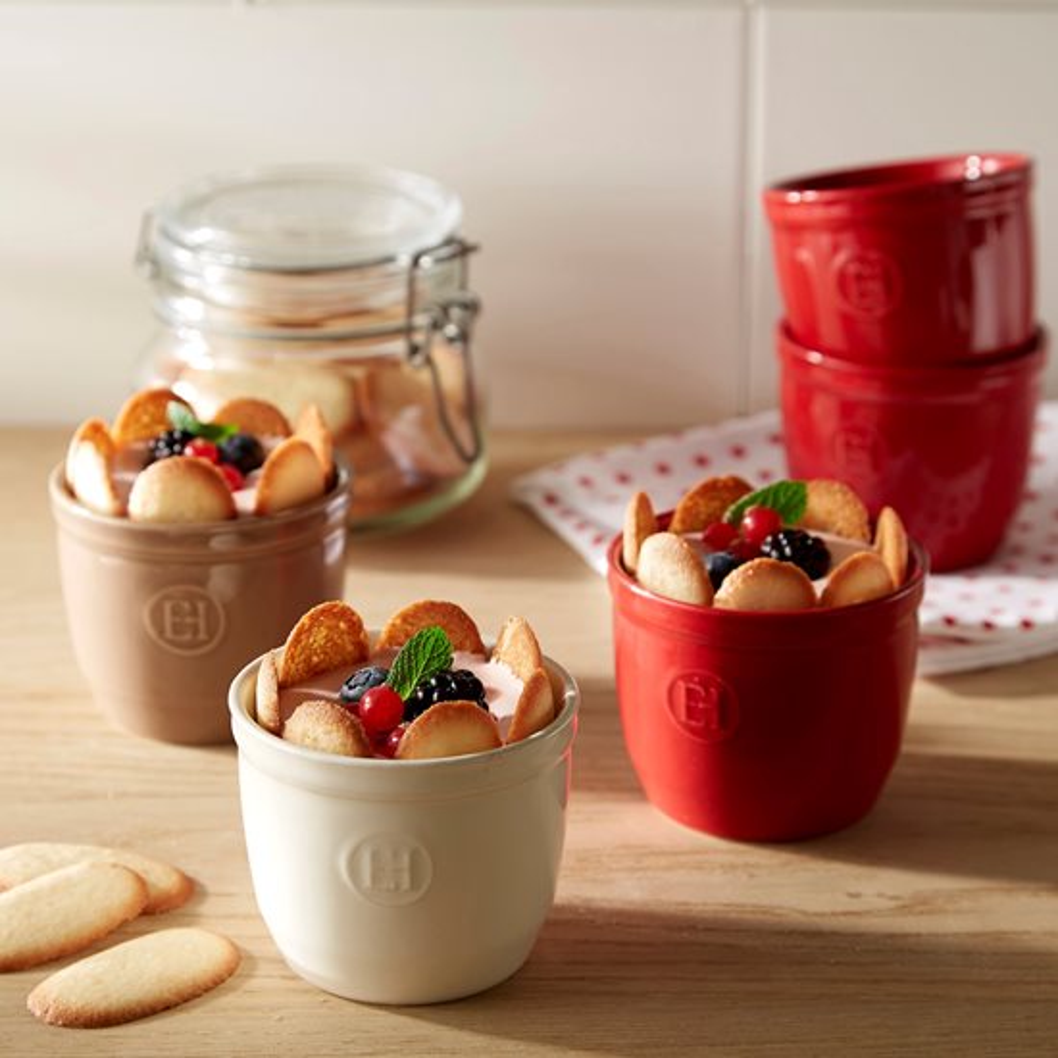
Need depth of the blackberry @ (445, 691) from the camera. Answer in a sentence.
Measured from the camera, the blackberry @ (445, 691) is 75.8 cm away.
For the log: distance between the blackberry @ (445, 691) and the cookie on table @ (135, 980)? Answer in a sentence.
The 3D distance between the blackberry @ (445, 691) and the cookie on table @ (135, 980) comes to 10.5 cm.
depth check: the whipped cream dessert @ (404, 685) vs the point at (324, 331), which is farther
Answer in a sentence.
Of the whipped cream dessert @ (404, 685) and the point at (324, 331), the camera is farther from the point at (324, 331).
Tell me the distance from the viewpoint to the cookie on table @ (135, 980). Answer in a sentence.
Measured from the camera, the cookie on table @ (135, 980) is 75.9 cm away.
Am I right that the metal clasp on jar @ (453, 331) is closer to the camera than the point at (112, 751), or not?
nope
